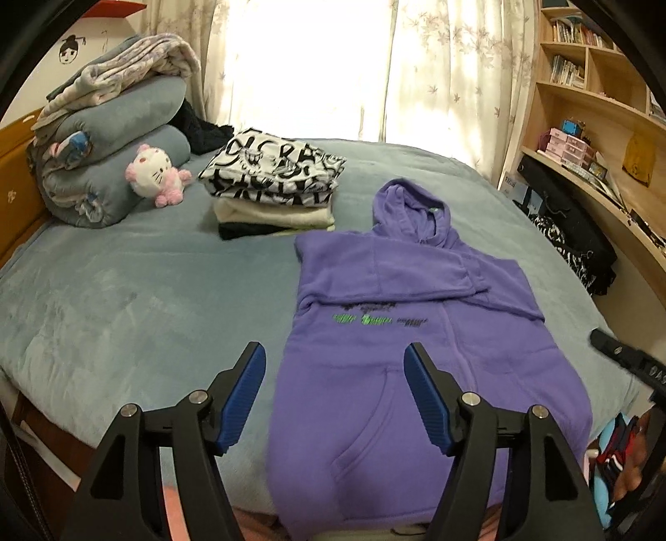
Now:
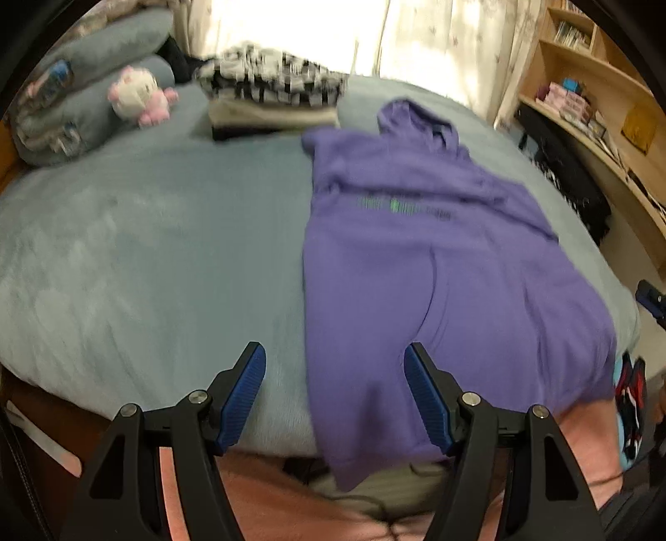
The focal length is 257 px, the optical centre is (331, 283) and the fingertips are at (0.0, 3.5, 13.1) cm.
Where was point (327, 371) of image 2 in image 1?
[281, 466]
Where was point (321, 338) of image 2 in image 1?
[280, 445]
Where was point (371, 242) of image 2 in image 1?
[335, 364]
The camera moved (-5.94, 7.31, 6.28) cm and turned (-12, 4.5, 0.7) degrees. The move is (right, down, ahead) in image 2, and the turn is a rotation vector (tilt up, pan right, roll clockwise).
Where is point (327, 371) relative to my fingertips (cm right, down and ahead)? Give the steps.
Same point in image 1: (281, 466)
Lens distortion: too large to triangulate
Depth ≈ 16.3 cm
Right of the camera ≈ -0.3 cm
Down from the camera ≈ 5.8 cm
Offset = (right, down, depth) − fingertips = (-0.3, 5.8, 16.3) − (0.0, 3.5, 13.1) = (-0.3, 2.3, 3.2) cm
Would the fingertips close on that exact spot? no
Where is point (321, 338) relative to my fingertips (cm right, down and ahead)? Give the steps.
Same point in image 1: (280, 445)
Lens distortion: too large to triangulate
Depth ≈ 17.6 cm
Right of the camera = (x − centre x) × depth / focal length = (321 − 331) × 17.6 / 257 = -0.7 cm
Down from the camera = (y − centre y) × depth / focal length = (338 − 283) × 17.6 / 257 = 3.8 cm
Offset = (right, down, depth) − fingertips = (-0.7, 3.8, 17.6) − (0.0, 3.5, 13.1) = (-0.7, 0.3, 4.5) cm
Would the fingertips close on that exact spot? no
